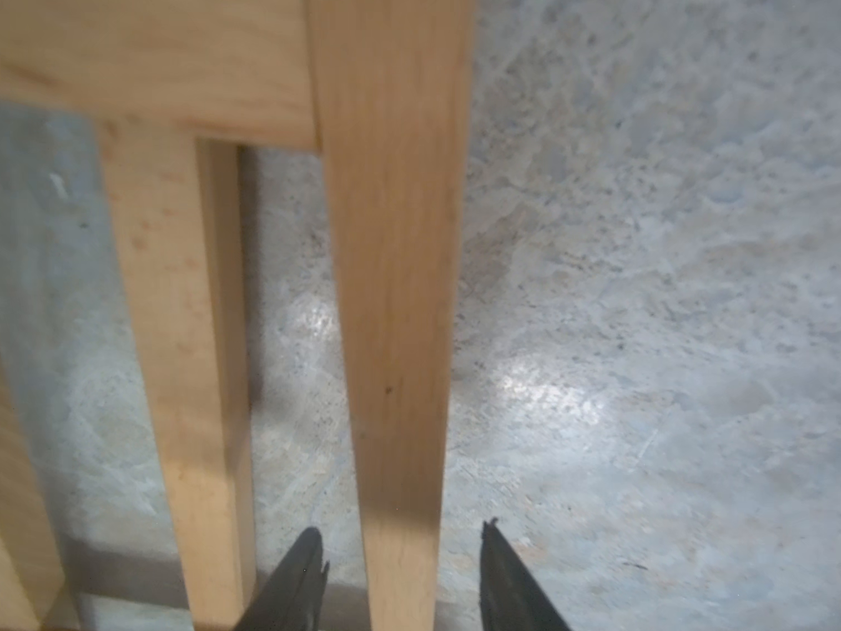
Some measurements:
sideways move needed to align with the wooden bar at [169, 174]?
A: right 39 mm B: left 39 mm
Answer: B
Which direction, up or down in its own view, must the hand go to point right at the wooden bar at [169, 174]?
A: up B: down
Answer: A
